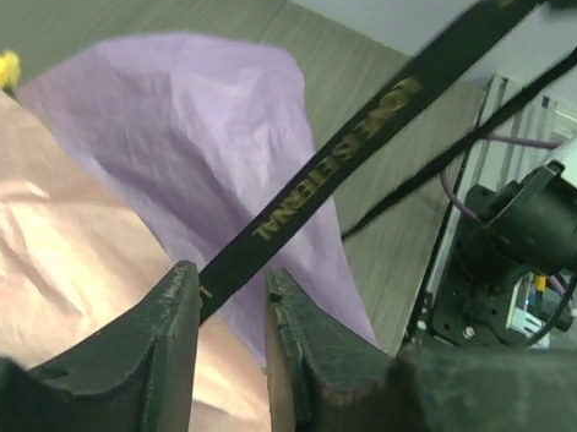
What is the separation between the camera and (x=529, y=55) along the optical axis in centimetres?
71.1

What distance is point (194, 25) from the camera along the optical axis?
66.9 cm

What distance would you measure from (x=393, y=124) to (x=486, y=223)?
0.914 feet

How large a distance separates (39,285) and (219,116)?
0.662 feet

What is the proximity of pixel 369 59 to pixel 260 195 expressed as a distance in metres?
0.37

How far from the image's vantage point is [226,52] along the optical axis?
502mm

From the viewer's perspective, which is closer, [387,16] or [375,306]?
[375,306]

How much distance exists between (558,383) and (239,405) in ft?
1.18

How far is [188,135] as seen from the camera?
44.9cm

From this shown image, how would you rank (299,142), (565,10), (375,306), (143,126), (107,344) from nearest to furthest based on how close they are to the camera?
(107,344), (565,10), (299,142), (143,126), (375,306)

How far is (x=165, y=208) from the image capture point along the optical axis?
0.50 meters

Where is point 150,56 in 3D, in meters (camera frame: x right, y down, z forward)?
(-0.130, -0.149, 0.483)

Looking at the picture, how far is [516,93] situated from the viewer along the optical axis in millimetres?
661

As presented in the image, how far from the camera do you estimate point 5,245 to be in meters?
0.33

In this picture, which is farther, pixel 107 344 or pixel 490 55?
pixel 490 55

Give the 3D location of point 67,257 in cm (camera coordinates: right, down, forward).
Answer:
(-14.6, 2.8, 33.7)

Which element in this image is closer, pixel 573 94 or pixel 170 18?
pixel 170 18

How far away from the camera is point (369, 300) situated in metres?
0.53

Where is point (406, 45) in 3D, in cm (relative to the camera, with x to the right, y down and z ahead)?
(15.9, -23.4, 74.2)

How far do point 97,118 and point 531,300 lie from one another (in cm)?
47.6

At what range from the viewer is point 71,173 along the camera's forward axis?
319mm

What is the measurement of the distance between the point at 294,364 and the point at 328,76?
24.80 inches

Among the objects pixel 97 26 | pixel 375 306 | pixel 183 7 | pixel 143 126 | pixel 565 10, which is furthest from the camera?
pixel 183 7
